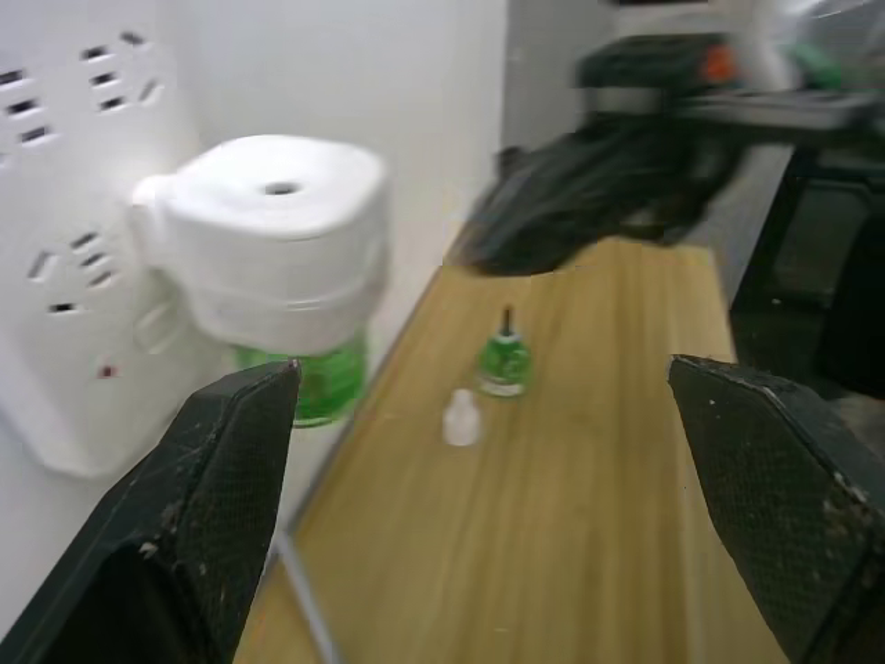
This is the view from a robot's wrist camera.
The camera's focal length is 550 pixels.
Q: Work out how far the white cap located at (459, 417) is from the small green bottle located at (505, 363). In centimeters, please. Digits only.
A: 6.4
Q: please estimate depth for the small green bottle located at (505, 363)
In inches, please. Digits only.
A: 18.0
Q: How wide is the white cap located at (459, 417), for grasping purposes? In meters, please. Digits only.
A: 0.029
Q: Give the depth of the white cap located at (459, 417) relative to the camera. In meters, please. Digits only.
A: 0.426
